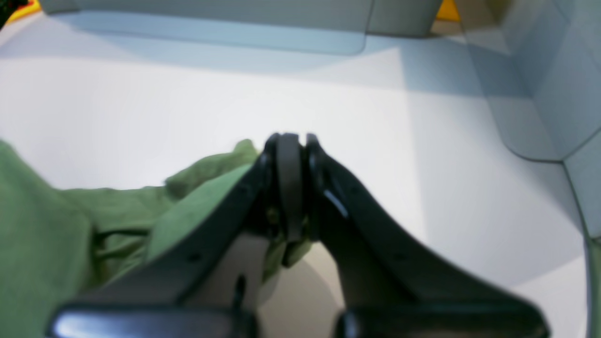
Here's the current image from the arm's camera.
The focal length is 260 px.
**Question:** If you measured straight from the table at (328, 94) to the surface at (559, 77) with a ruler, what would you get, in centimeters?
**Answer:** 29cm

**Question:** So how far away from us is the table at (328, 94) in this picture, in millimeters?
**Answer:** 380mm

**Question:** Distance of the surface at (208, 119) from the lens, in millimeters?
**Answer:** 364mm

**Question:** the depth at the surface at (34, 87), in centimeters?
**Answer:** 41cm

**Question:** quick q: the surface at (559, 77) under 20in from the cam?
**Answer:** Yes

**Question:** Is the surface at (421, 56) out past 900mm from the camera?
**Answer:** No

